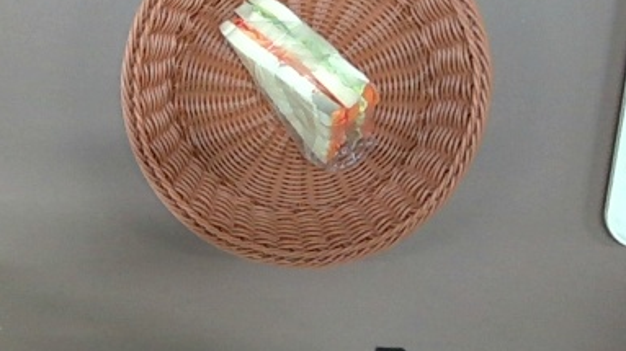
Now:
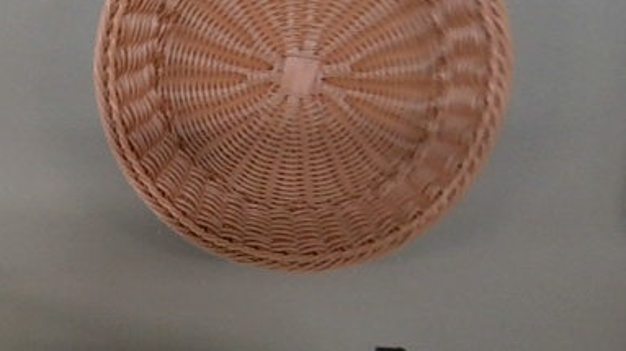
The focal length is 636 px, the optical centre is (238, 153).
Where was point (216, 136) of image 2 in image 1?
[228, 145]
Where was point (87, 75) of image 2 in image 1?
[109, 89]
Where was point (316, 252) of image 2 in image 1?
[319, 249]
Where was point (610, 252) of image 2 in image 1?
[577, 247]
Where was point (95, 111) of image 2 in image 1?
[120, 122]
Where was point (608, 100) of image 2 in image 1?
[574, 113]
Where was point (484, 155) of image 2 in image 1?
[468, 162]
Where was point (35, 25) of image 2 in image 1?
[61, 43]
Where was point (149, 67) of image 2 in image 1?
[167, 82]
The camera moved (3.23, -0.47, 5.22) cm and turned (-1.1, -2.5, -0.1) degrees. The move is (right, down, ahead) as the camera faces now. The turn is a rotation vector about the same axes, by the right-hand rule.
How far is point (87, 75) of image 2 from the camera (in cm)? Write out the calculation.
Same point in image 1: (109, 89)
Lens distortion: small
Corrected for the turn = (109, 89) rotated by (1.1, 2.5, 0.1) degrees = (138, 77)
Shift in x = 138 − 87 = 51 px
Pixels from centre = 138 − 238 = -100 px
Depth = (focal length × move right − pixels from centre × move ahead) / shift = (636 × 3.23 − (-100) × 5.22) / 51 = (2054.28 − (-522)) / 51 = 2576.28 / 51 = 50.5 cm
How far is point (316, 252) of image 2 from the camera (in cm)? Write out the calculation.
Same point in image 1: (319, 249)
Lens distortion: small
Corrected for the turn = (319, 249) rotated by (1.1, 2.5, 0.1) degrees = (347, 237)
Shift in x = 347 − 316 = 31 px
Pixels from centre = 347 − 238 = 109 px
Depth = (focal length × move right − pixels from centre × move ahead) / shift = (636 × 3.23 − 109 × 5.22) / 31 = (2054.28 − 568.98) / 31 = 1485.3 / 31 = 47.9 cm
